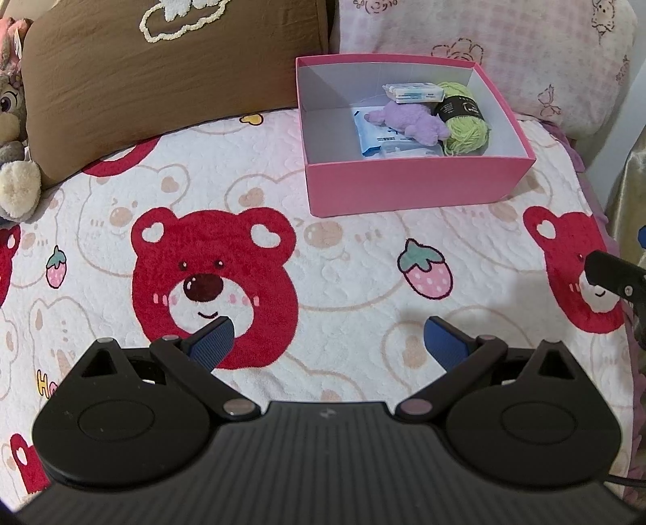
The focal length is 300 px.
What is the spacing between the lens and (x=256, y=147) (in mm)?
427

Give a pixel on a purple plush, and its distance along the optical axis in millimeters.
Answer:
[408,121], 381 millimeters

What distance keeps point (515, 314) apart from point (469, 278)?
8.2 centimetres

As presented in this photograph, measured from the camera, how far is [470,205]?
394 millimetres

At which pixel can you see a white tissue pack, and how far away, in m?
(414, 92), 0.374 m

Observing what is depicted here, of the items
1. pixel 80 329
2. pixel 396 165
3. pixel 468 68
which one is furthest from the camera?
pixel 468 68

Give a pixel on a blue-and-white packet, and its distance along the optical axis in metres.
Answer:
(370, 131), 0.412 metres

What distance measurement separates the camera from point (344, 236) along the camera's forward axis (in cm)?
37.8

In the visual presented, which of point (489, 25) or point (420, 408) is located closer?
point (420, 408)

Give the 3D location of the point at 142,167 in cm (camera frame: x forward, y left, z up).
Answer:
(42.2, 30.4, 13.9)

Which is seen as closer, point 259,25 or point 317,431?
point 317,431

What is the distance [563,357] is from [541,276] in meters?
0.357

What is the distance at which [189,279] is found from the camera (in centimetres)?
35.3

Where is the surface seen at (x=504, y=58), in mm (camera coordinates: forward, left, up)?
(361, -298, 322)

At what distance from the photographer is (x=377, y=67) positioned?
38.2cm

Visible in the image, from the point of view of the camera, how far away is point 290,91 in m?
0.424

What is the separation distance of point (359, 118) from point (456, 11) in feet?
0.786

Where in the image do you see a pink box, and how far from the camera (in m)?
[416, 186], 0.334 m

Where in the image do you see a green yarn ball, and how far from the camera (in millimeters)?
(464, 129), 371 millimeters

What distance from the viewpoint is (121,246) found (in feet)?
1.226

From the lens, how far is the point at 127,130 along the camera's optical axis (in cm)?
40.2

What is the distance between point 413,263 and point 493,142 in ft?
0.751
